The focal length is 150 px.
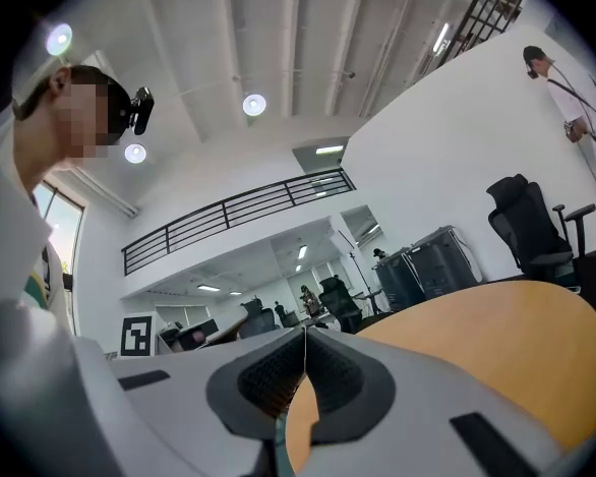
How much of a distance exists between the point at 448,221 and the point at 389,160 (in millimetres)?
1502

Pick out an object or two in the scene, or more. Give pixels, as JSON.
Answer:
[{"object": "tabletop", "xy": [492, 320]}]

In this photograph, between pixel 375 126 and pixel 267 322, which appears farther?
pixel 375 126

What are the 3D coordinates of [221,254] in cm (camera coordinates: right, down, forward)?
(-150.5, 30.3, 284.3)

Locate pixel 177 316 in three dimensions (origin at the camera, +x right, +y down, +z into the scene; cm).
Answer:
(-387.2, 240.3, 384.1)

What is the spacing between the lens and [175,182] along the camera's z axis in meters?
3.529

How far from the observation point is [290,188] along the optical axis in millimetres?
3724

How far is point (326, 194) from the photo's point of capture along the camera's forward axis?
12.455ft

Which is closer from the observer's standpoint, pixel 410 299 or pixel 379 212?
pixel 410 299

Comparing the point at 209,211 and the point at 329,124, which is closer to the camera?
the point at 209,211

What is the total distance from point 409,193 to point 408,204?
20.9 cm

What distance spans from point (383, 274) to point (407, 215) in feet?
3.945

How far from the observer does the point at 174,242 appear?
2.986m

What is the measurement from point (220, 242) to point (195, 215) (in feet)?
3.649

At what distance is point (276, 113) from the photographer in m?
4.475

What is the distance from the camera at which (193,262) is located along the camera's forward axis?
272.7 centimetres

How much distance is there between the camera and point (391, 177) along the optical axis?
2556 millimetres

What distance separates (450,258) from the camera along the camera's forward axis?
4.239 ft
